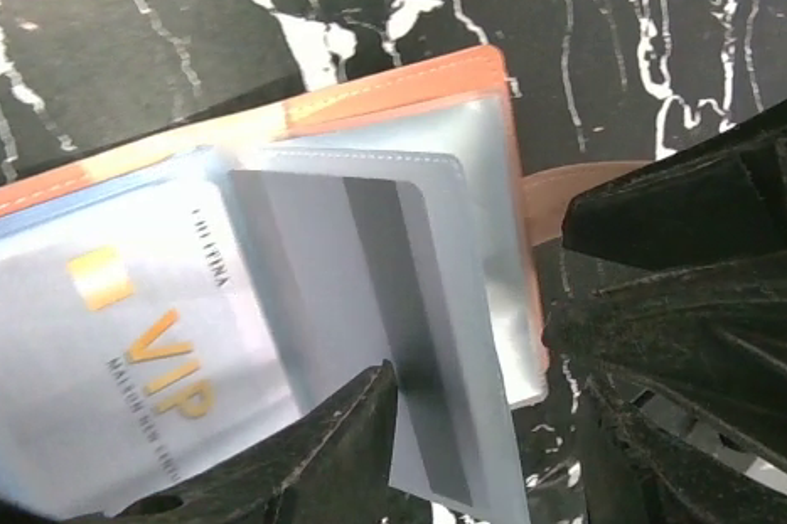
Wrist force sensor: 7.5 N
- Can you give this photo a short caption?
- Gripper at an open card holder
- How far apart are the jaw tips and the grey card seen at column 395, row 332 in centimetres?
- 2.4 cm away.
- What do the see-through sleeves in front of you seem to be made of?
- Clear plastic
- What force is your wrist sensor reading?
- 7.5 N
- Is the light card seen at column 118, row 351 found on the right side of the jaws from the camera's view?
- no
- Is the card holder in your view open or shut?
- Open
